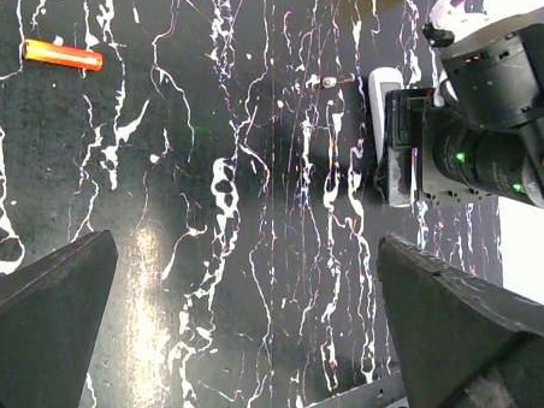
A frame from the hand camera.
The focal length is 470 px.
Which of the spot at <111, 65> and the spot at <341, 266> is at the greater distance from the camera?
spot at <341, 266>
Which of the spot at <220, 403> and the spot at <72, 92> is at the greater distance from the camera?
spot at <220, 403>
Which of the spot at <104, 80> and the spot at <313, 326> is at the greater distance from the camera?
spot at <313, 326>
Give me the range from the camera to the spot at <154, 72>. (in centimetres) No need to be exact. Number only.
31
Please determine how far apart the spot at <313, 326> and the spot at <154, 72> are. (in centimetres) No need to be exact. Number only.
25
